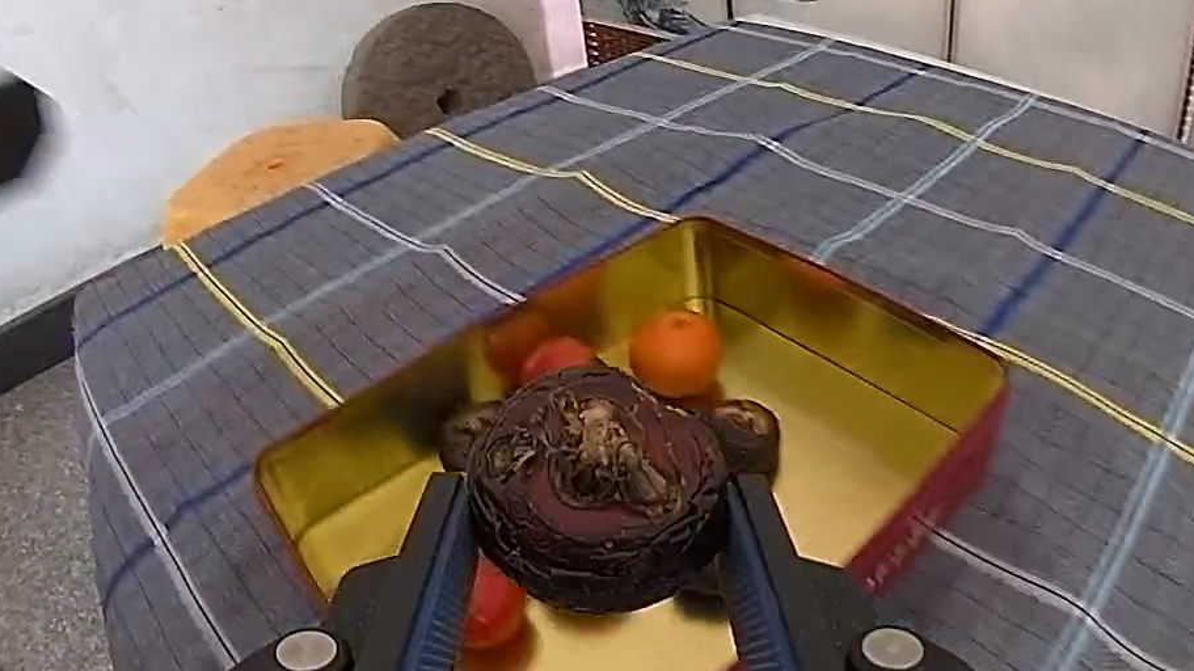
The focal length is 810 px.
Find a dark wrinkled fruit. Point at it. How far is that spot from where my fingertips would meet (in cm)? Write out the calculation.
Where the fingertips would meet: pixel (601, 516), depth ≈ 12.9 cm
Dark wrinkled fruit: pixel (597, 488), depth ≈ 11.0 cm
Ahead = object depth - fingertip depth = 11.0 - 12.9 = -1.9 cm
Right of the fingertips ≈ -0.1 cm
Down from the fingertips ≈ -0.9 cm
Distance = sqrt(ahead^2 + right^2 + down^2) = sqrt((-1.9)^2 + (-0.1)^2 + (-0.9)^2) = 2.1 cm
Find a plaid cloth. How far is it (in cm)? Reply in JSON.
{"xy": [1164, 535], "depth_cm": 24.9}
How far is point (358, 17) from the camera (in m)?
1.687
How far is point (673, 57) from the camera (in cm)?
72.4
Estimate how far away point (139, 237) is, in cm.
158.0
